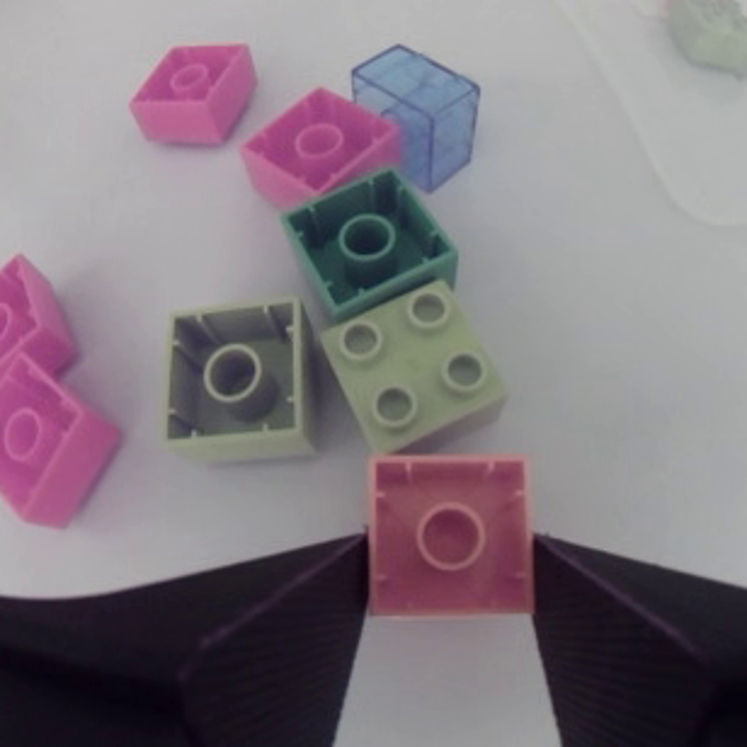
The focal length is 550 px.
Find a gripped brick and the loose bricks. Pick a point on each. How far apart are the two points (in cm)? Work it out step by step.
Gripped brick: at (449, 532), depth ≈ 13.3 cm
Loose bricks: at (411, 367), depth ≈ 11.6 cm
Gap across the image ≈ 4.0 cm
Depth gap = 13.3 − 11.6 = 1.7 cm
Straight-line distance = √(gap across the image² + depth gap²) = √(4.0² + 1.7²) = 4.3 cm
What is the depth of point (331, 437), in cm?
13.0
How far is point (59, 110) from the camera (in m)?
0.16
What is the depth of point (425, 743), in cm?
10.9
